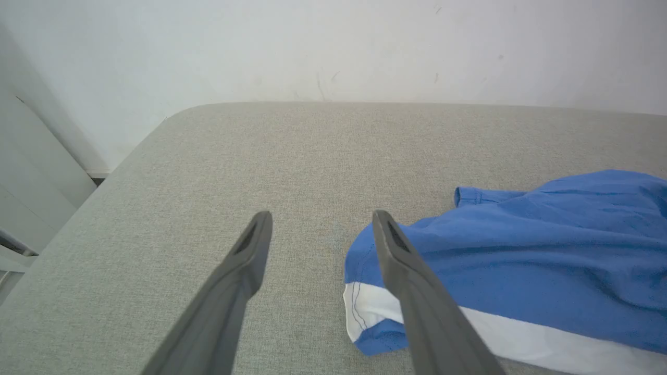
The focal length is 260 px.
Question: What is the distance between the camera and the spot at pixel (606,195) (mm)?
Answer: Approx. 197 millimeters.

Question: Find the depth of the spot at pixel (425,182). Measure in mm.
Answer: Approx. 279 millimeters.

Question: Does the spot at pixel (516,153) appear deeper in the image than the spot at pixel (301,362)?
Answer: Yes.

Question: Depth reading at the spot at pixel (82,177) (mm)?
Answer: Approx. 817 millimeters.

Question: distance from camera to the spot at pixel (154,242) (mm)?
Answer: Approx. 251 millimeters.

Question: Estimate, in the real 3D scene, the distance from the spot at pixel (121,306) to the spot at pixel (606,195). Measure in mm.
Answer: Approx. 413 millimeters.

